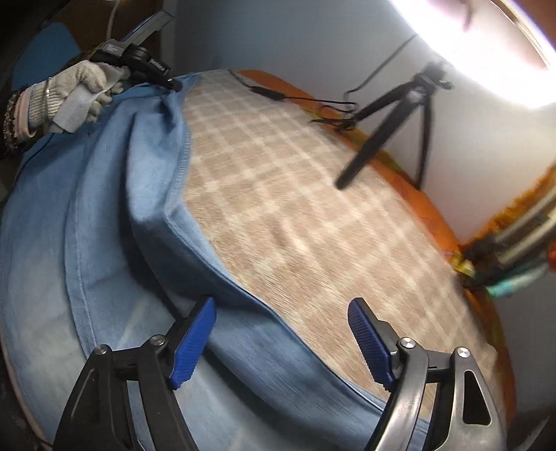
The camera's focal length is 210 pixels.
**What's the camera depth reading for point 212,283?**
128 millimetres.

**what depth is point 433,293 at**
202 millimetres.

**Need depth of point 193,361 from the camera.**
75 millimetres.

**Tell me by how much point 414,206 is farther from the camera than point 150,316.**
129 millimetres.

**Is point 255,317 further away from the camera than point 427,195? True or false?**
False.

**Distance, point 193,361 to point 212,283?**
59 millimetres.

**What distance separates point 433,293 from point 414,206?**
130 millimetres.

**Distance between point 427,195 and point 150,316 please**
368 millimetres.

